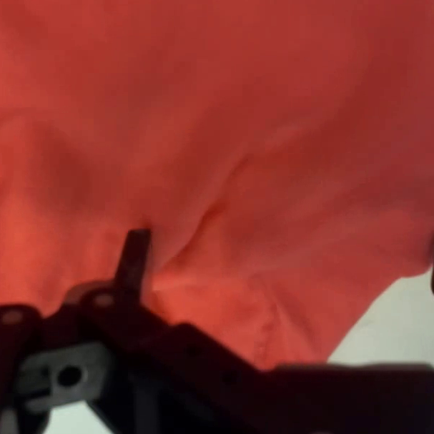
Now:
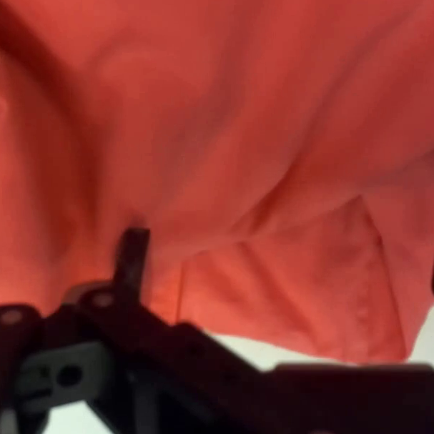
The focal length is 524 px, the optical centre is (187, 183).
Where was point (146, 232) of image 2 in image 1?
on the gripper
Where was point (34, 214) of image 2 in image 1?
out of view
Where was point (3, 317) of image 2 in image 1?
on the gripper
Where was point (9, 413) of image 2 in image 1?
on the gripper
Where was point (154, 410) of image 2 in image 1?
on the gripper
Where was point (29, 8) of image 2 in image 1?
out of view
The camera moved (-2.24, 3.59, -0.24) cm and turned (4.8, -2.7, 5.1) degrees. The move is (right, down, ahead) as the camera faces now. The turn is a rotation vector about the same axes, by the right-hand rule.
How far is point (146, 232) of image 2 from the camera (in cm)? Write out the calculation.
In image 1: it moves with the camera, so can't triangulate
Estimated depth ~ 15.1 cm
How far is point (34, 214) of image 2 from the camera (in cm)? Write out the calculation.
In image 1: out of view, so can't triangulate
Estimated depth ~ 14.7 cm
